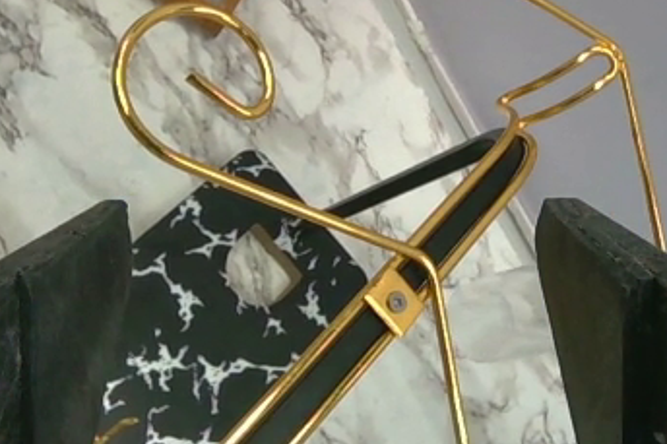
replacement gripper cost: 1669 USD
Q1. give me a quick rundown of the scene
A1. A gold wire object with a curled hook and a dark padded bar sits between two dark gripper fingers. Behind it, a black board with white marbling and a cutout lies on a white marbled surface. A plain grey-purple area fills the upper right.

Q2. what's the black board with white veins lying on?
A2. a white and grey marbled surface

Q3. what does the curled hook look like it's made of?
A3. shiny gold-coloured metal wire

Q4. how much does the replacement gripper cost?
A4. The replacement gripper costs 1669 USD.

Q5. From fingertips to the slanted black post near (317,392), what's the distance (centimetres)?
A5. 11.9

